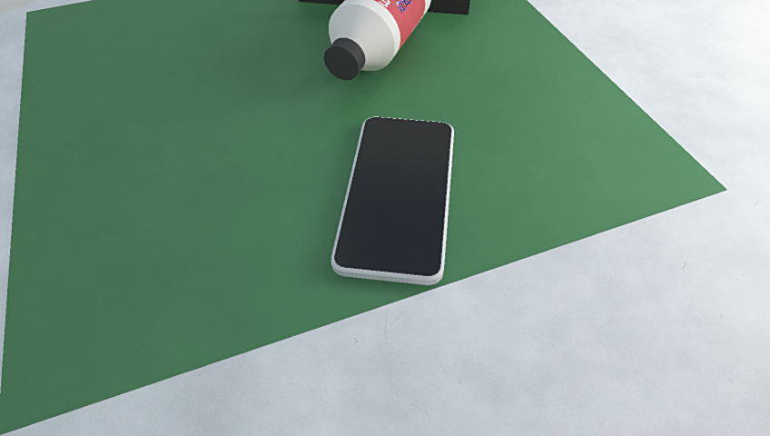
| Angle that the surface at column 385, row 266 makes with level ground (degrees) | 0 |
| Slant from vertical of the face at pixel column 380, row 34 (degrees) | 25 |
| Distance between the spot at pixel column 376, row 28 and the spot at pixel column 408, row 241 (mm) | 183 |
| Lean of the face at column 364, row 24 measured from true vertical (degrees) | 49 |
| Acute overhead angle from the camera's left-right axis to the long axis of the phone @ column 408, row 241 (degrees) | 83 |
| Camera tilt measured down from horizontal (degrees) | 51 |
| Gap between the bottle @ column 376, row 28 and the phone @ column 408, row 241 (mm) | 37 |
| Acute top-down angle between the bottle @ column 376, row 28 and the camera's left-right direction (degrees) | 66 |
